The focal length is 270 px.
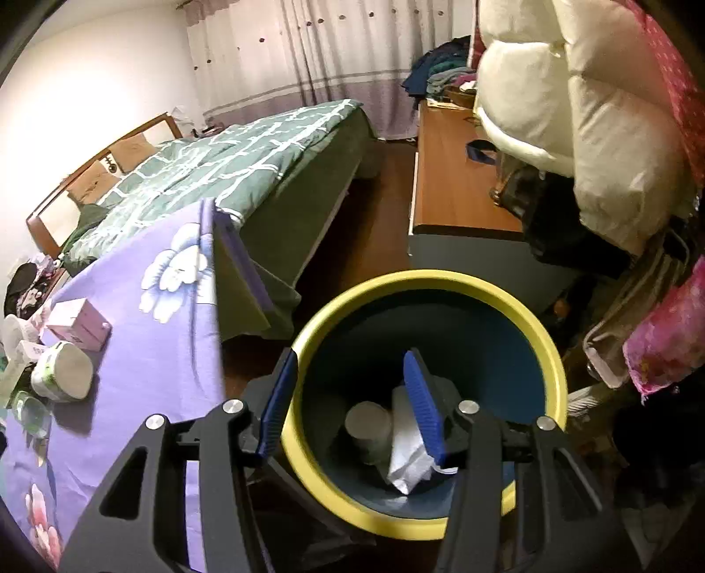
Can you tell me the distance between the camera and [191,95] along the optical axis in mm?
2215

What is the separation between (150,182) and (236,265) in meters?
1.60

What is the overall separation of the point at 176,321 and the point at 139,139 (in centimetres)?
275.2

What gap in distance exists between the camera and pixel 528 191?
1.420 ft

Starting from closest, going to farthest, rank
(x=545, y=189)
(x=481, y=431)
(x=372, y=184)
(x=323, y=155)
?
(x=481, y=431)
(x=545, y=189)
(x=323, y=155)
(x=372, y=184)

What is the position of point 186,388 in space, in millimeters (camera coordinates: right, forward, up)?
(-115, 157, -71)

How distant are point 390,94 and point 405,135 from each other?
17.69 inches

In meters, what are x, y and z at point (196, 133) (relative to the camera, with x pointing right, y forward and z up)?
(-1.818, 2.461, 1.838)

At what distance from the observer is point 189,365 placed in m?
0.17

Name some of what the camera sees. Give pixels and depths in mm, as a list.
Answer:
- cup (367, 426): 301 mm
- white tissue (407, 453): 280 mm
- yellow-rimmed bin (547, 348): 178 mm

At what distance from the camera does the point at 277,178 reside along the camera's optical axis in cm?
84.3

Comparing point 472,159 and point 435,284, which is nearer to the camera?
point 435,284

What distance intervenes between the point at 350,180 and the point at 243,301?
45.70 inches

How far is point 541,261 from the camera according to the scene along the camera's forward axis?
30.2 cm

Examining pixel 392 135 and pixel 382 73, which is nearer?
pixel 382 73

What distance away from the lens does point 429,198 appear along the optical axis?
582 mm

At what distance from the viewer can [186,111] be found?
219.7 centimetres

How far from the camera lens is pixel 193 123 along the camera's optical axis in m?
2.42
